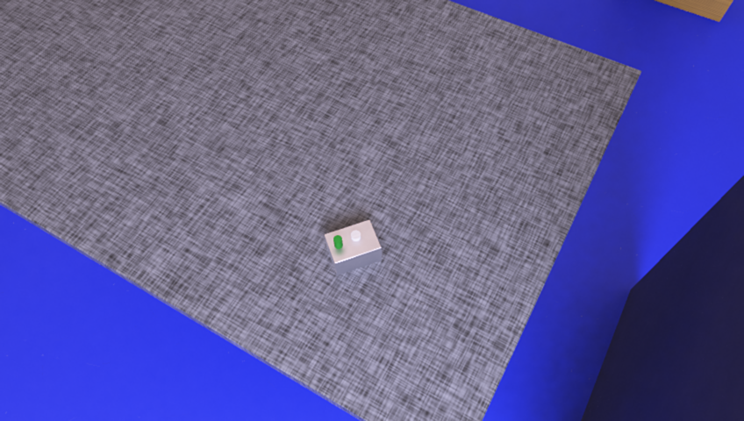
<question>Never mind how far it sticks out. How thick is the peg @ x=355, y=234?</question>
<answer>around 1.4 cm</answer>
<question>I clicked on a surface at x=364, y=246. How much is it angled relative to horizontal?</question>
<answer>around 0 deg</answer>
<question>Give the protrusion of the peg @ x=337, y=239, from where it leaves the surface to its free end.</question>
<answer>around 1.9 cm</answer>
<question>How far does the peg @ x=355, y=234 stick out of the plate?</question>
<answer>around 0.7 cm</answer>
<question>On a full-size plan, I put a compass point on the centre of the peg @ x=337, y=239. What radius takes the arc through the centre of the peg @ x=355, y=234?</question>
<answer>around 2.7 cm</answer>
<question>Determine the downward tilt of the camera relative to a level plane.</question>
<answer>around 60 deg</answer>
